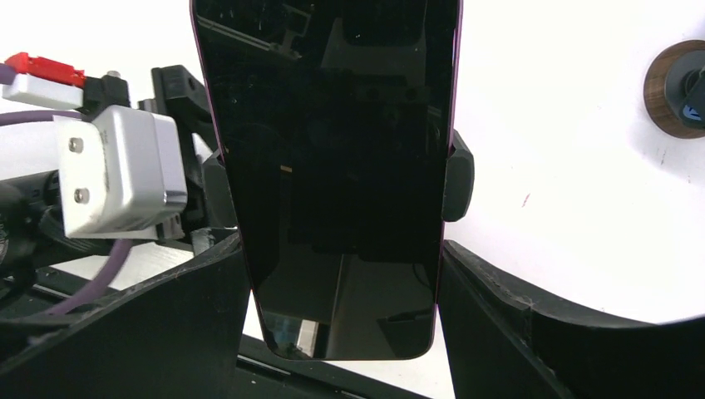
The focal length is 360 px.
fingertips to the phone at pixel (329, 71) - 3.1 in
